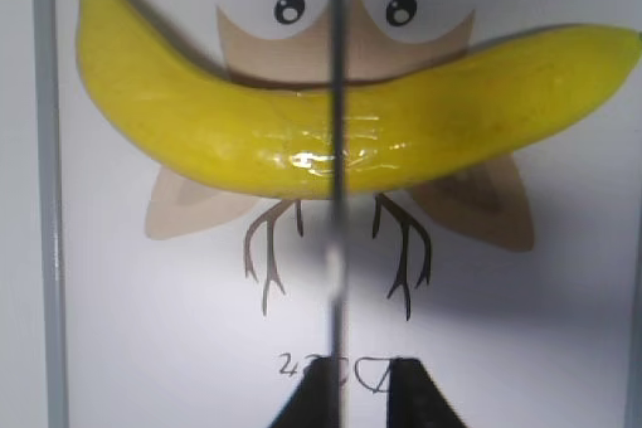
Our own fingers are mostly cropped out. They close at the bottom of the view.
### fingertips to the blade at (337, 212), full move in tool frame pls
Answer in a sentence.
Move 0.9 centimetres left, 0.4 centimetres up and 11.3 centimetres forward.

